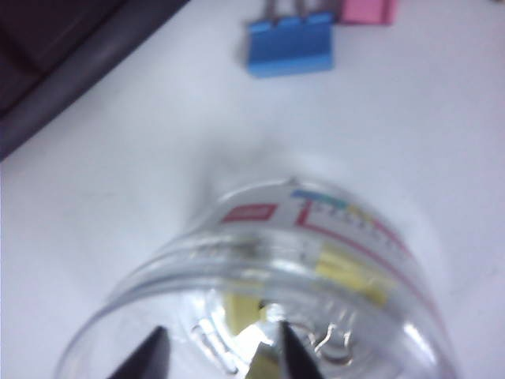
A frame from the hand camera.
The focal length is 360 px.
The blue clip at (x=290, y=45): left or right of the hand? right
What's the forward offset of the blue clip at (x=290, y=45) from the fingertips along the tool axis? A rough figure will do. about 2 in
